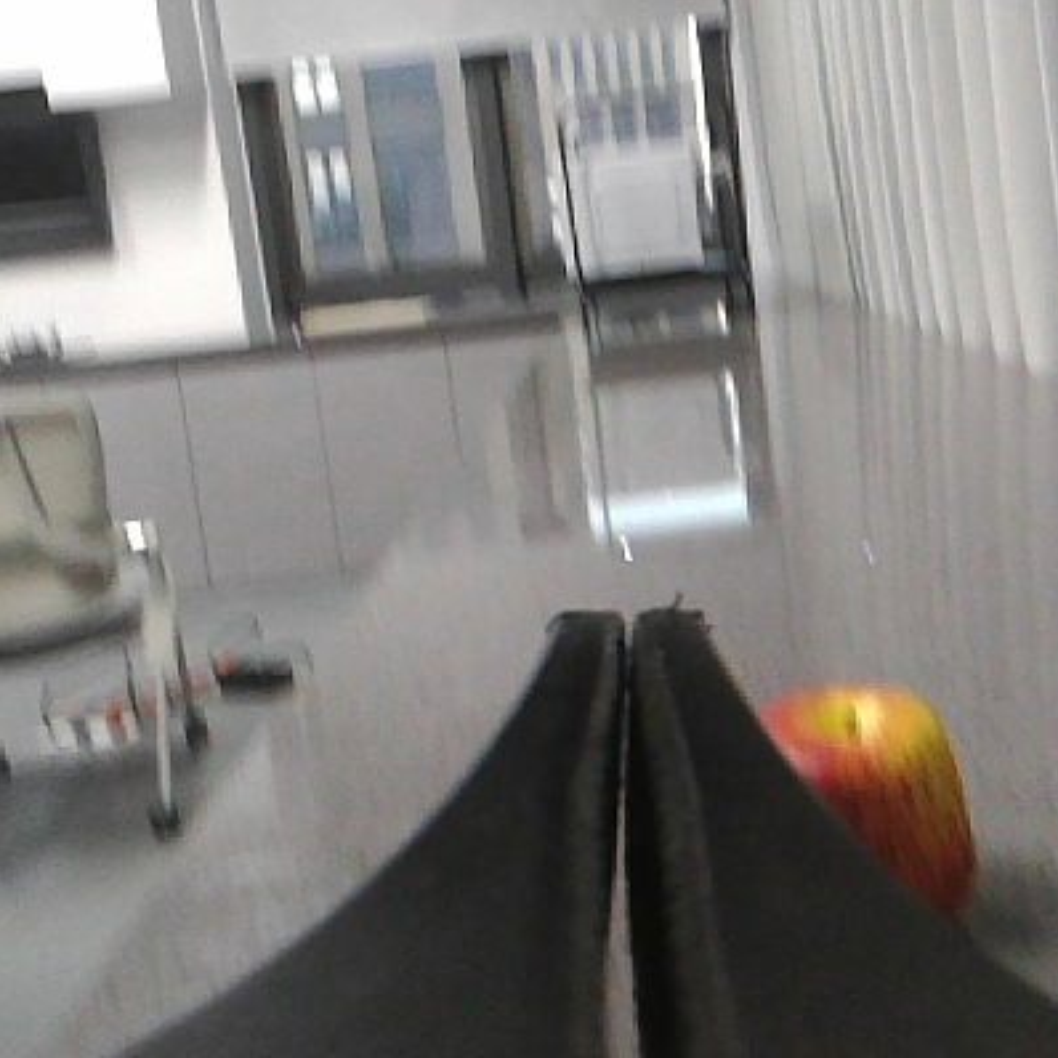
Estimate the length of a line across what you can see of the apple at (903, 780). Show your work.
Physical size ≈ 6.9 cm
Endpoints: (815, 689), (975, 856)
Size in pixels = √((975 - 815)² + (856 - 689)²) = 231 px
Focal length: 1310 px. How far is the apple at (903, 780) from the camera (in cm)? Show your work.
Distance from the camera = focal length · physical size / size in pixels = 1310 · 6.9 / 231 = 39.1 cm
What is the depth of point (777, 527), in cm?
93.2
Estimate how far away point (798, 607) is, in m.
0.74
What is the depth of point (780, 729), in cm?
41.4
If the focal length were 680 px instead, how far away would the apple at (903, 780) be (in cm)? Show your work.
Distance from the camera = focal length · physical size / size in pixels = 680 · 6.9 / 231 = 20.3 cm
